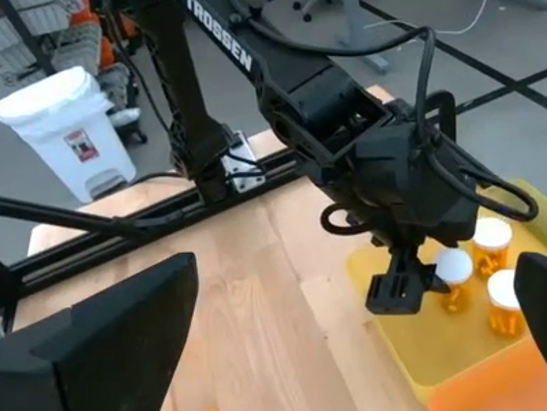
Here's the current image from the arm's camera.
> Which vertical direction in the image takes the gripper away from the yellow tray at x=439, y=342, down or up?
up
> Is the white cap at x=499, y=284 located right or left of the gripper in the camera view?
right
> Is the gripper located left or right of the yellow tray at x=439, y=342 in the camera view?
left
